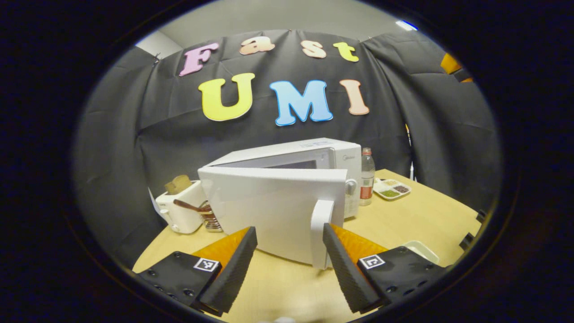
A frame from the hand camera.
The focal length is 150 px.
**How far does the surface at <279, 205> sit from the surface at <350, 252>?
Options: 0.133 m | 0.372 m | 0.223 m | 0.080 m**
0.133 m

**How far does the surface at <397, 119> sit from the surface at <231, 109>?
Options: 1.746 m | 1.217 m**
1.217 m

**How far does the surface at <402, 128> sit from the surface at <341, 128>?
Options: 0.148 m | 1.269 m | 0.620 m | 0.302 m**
0.620 m

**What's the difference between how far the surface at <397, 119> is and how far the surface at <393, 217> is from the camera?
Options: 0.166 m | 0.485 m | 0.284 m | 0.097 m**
0.485 m

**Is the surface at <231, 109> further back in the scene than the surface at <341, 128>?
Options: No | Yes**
No

